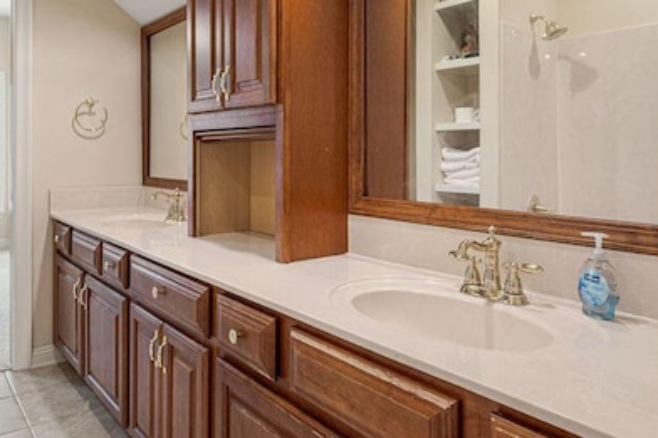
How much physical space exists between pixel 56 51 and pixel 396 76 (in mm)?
2067

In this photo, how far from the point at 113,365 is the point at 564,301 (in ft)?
5.52

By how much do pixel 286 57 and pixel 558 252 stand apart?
3.06 ft

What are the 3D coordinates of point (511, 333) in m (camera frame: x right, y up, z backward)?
(0.42, -0.26, -1.29)

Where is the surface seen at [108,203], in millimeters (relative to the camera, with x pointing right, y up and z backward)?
(-1366, 94, -2964)

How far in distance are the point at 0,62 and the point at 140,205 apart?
12.3 ft

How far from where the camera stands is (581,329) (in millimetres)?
1147

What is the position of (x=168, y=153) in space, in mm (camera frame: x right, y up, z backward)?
(-950, 387, -2844)

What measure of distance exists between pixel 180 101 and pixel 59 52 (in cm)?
76

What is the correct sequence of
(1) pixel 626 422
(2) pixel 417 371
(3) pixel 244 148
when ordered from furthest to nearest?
(3) pixel 244 148 > (2) pixel 417 371 > (1) pixel 626 422

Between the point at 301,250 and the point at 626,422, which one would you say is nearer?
the point at 626,422

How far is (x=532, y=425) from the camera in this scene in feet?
2.65

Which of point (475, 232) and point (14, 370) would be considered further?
point (14, 370)

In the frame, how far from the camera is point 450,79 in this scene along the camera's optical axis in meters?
1.58

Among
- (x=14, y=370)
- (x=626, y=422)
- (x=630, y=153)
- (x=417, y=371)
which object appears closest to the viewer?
(x=626, y=422)

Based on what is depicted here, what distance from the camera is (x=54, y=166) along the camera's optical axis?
8.89ft

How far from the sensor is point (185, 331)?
1575mm

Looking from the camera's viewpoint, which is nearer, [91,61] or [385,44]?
[385,44]

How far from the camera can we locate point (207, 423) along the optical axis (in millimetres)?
1509

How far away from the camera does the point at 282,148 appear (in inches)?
62.4

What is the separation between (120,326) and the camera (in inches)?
77.6

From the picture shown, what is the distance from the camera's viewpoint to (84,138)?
2815 millimetres

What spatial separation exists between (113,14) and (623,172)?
9.12 feet
